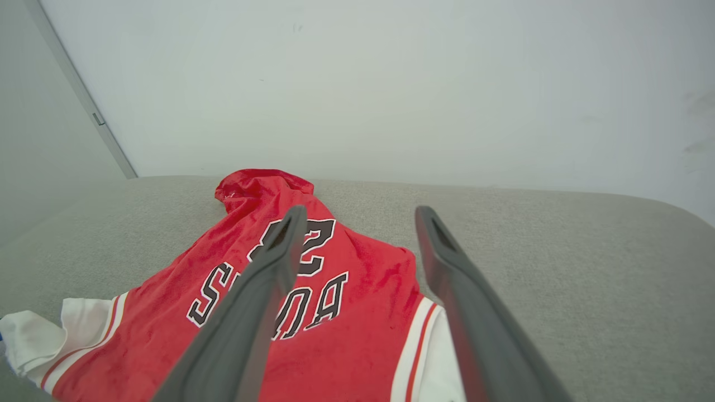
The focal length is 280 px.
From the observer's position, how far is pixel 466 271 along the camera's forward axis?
7.7 cm

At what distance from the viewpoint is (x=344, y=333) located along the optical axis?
218 mm

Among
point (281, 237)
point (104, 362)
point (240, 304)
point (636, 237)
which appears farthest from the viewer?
point (636, 237)

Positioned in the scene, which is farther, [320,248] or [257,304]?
[320,248]

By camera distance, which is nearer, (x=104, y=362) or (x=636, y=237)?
(x=104, y=362)

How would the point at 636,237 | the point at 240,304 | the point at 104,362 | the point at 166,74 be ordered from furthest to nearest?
the point at 166,74, the point at 636,237, the point at 104,362, the point at 240,304

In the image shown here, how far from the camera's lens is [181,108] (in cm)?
68.2

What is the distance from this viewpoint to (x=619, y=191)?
0.54 metres

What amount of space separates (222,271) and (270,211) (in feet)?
0.33

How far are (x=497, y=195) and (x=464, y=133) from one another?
0.616ft

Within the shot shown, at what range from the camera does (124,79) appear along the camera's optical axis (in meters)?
0.67

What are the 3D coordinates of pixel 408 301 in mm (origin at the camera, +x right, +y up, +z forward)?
(45, -90, 235)

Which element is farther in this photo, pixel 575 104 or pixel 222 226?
pixel 575 104

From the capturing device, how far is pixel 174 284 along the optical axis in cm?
29.0

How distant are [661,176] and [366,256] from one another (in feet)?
2.09

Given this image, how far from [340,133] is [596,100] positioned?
487 millimetres

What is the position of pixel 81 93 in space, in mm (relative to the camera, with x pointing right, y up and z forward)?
(-746, 284, 704)

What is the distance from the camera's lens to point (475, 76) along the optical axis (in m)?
0.49

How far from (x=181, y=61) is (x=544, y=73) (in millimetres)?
751

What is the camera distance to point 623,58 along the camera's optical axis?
429 millimetres

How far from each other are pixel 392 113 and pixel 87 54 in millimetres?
790

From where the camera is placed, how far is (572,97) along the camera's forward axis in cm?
47.7

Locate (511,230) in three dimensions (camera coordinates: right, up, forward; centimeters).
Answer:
(19.3, -4.0, 33.6)
